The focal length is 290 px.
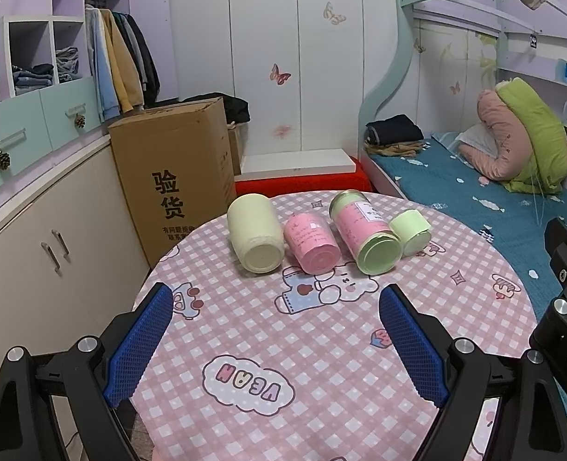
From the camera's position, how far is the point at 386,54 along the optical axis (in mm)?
1428

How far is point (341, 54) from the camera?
1.435 metres

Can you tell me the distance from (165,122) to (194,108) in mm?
125

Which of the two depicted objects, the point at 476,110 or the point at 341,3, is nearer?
the point at 341,3

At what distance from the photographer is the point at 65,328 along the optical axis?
0.658 meters

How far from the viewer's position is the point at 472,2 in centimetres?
89.4

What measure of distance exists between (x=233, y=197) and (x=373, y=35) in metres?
1.280

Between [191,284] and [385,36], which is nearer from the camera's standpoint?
[191,284]

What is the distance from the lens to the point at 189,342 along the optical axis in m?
0.302

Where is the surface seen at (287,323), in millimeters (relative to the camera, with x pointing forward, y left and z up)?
(324, -5, -110)

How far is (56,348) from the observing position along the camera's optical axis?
23.30 inches

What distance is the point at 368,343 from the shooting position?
28.9cm

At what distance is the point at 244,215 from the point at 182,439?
298 millimetres

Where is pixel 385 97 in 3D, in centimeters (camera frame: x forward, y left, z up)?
(156.5, -65.0, 82.3)

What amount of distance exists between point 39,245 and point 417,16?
7.124 feet

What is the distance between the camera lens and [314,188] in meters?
1.516

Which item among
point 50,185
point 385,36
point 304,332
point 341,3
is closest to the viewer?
point 304,332

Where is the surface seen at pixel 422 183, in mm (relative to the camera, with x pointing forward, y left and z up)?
(1213, -654, 209)

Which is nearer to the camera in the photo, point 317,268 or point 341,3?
point 317,268

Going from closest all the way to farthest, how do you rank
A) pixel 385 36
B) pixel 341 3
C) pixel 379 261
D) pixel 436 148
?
pixel 379 261, pixel 341 3, pixel 385 36, pixel 436 148

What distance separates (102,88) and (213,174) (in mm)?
658

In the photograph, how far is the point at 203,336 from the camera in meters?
0.310

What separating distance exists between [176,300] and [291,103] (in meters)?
1.520
